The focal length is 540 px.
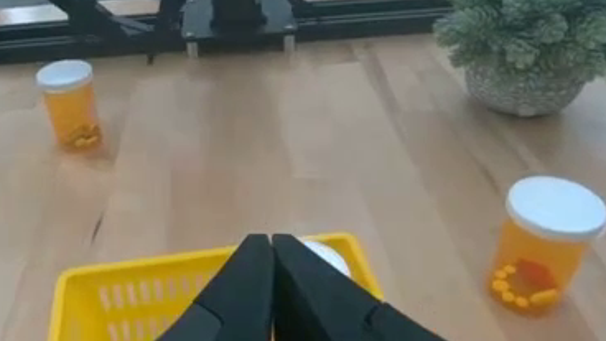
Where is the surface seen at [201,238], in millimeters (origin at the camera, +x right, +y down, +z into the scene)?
(-68, 45, 348)

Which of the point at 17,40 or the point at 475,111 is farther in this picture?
the point at 17,40

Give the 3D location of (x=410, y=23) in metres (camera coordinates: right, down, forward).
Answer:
(0.115, -0.161, 0.603)

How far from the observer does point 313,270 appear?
0.086 metres

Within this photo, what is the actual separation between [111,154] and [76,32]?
0.712 ft

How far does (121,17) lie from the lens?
55.9cm

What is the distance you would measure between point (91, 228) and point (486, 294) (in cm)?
25.4

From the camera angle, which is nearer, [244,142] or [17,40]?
[244,142]

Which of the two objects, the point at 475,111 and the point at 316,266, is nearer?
the point at 316,266

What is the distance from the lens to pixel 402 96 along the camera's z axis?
0.500 meters

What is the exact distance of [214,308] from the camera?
70mm

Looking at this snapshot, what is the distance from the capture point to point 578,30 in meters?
0.390

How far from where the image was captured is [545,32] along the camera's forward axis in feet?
1.277

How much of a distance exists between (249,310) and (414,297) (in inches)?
10.36

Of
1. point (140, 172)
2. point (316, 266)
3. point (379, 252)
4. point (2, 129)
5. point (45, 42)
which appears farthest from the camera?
point (45, 42)

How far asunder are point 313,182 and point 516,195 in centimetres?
14.5

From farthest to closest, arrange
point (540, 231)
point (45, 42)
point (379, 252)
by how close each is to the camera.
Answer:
1. point (45, 42)
2. point (379, 252)
3. point (540, 231)

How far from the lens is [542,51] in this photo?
40.3cm

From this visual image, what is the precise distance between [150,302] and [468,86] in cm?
34.4

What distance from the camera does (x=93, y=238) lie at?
1.126 ft

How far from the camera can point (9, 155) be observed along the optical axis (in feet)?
1.352

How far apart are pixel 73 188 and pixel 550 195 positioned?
314 mm

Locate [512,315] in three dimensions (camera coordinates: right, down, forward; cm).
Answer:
(11.5, 8.0, 31.1)
